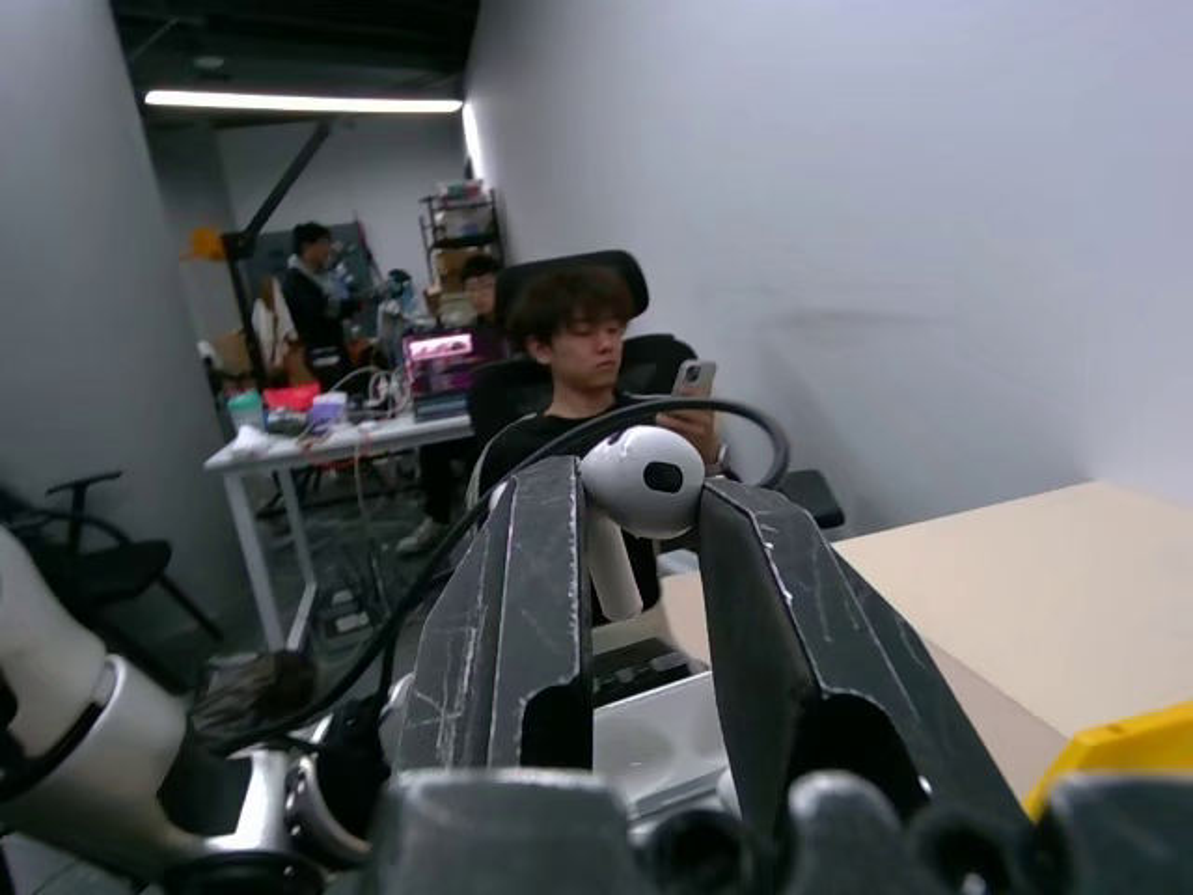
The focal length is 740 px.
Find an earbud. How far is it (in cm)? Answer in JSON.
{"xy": [644, 474], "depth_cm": 9.8}
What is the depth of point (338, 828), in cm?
31.3
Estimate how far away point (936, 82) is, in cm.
98.4
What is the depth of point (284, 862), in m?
0.31
